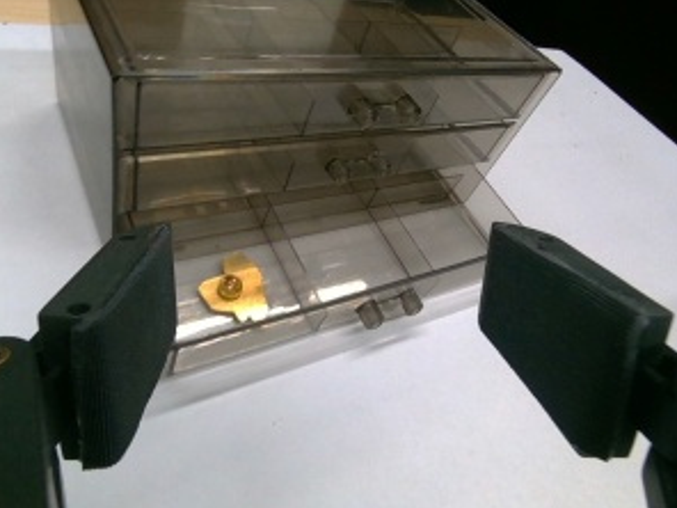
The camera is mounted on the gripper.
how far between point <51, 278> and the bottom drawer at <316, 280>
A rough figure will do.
125 millimetres
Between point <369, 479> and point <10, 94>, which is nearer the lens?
Point <369, 479>
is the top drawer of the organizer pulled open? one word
No
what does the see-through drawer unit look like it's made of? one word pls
Plastic
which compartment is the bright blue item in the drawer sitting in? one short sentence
The item in the drawer is gold-coloured, not blue, and it's in the left compartment.
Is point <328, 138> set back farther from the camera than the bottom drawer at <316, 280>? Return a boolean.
False
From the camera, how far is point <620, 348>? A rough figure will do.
76 millimetres
